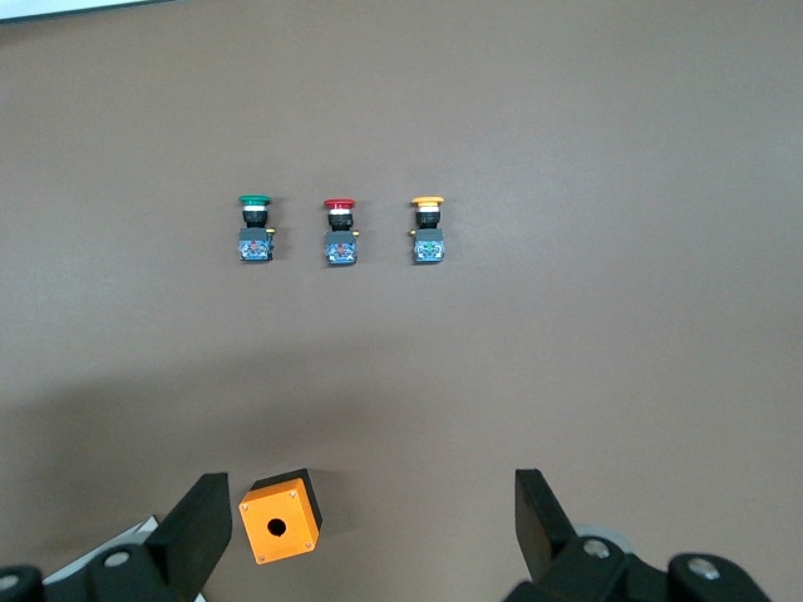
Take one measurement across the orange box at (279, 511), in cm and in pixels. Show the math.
Real size ~ 9.6 cm
Opposite edges: (270, 478), (292, 554)
Size in the image = sqrt((292 - 270)**2 + (554 - 478)**2) = 79 px
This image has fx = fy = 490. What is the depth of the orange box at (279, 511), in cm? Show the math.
Depth = focal length * real size / size in the image = 490 * 9.6 / 79 = 59.5 cm
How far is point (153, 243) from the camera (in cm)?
61.3
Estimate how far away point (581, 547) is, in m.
0.11
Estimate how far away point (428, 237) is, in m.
0.58
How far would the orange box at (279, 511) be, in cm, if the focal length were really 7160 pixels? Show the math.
Depth = focal length * real size / size in the image = 7160 * 9.6 / 79 = 870.1 cm
